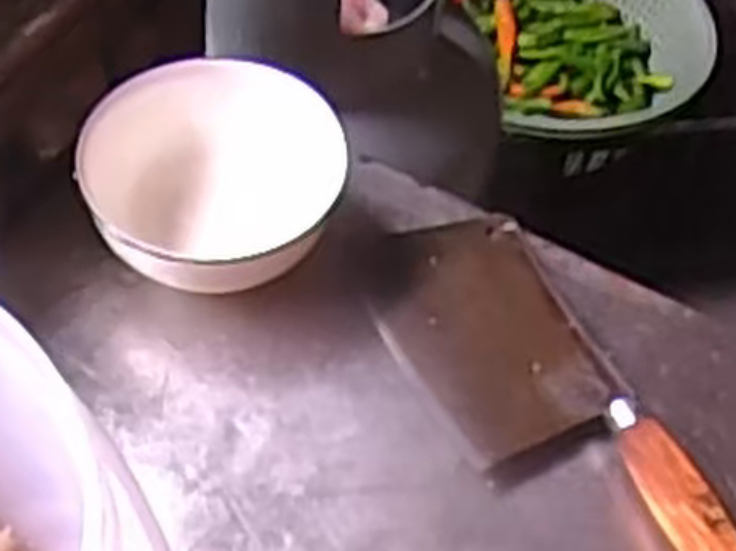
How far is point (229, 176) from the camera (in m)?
0.685
